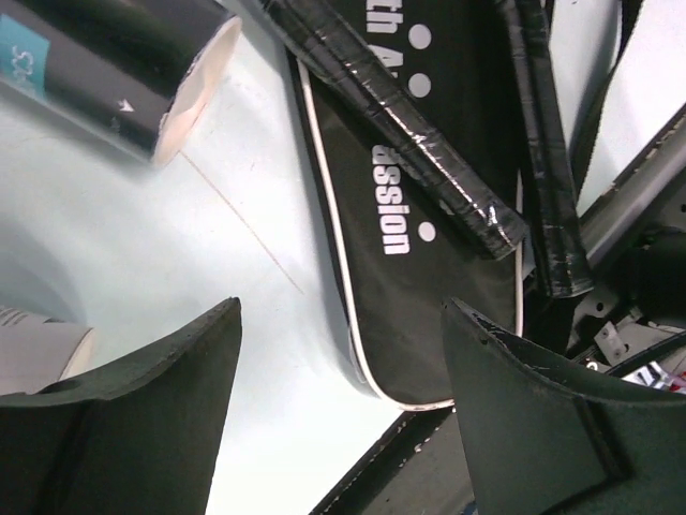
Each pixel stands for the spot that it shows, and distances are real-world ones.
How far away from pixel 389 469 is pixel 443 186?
165 millimetres

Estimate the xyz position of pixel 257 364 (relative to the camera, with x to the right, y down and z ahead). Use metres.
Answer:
(-0.046, 0.053, 0.214)

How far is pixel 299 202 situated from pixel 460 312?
114 millimetres

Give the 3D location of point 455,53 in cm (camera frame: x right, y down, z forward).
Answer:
(5.9, -11.4, 22.8)

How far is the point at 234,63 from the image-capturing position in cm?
19.9

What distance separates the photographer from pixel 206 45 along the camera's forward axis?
0.460 ft

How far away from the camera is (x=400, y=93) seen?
19.4cm

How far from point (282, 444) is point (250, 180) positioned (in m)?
0.139

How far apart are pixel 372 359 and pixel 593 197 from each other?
0.190 m

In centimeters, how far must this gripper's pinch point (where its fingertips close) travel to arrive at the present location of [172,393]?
7.0

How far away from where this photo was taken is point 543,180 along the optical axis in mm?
232

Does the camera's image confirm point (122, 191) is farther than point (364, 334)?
No

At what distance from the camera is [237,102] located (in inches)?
7.90

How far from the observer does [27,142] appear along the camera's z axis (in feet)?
0.571

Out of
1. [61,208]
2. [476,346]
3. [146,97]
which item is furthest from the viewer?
[61,208]

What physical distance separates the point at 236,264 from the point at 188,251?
0.076 feet

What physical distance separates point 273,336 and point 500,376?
14.2 cm

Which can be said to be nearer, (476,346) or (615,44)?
(476,346)

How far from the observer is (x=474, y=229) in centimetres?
21.1

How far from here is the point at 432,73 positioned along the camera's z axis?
22.4cm

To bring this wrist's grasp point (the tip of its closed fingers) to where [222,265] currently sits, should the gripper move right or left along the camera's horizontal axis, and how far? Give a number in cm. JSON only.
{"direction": "left", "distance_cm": 5.9}

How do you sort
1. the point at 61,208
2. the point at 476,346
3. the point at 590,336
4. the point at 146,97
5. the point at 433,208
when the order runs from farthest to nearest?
the point at 590,336
the point at 433,208
the point at 61,208
the point at 146,97
the point at 476,346

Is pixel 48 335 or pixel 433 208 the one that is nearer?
pixel 48 335

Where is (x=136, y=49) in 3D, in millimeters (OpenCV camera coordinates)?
(-69, -69, 136)

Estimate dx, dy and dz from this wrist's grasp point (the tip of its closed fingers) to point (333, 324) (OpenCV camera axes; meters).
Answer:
(-0.005, 0.016, 0.076)

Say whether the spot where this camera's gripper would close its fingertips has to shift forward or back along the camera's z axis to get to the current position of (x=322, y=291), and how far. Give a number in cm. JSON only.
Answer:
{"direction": "forward", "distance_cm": 7.3}

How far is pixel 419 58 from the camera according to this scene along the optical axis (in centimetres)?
22.1
